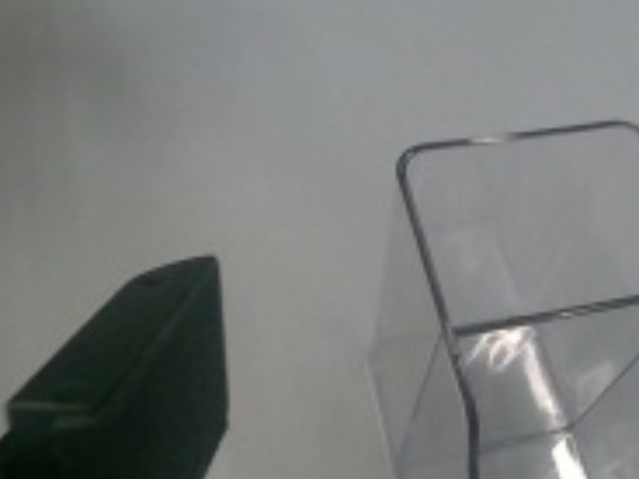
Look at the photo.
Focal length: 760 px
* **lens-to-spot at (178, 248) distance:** 27 cm
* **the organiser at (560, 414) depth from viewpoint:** 24 cm
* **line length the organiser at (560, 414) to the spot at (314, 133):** 14 cm
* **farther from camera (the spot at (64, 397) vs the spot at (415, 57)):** the spot at (415, 57)
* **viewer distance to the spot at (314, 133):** 30 cm
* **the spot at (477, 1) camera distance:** 35 cm
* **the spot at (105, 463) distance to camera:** 7 cm
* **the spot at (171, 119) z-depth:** 30 cm
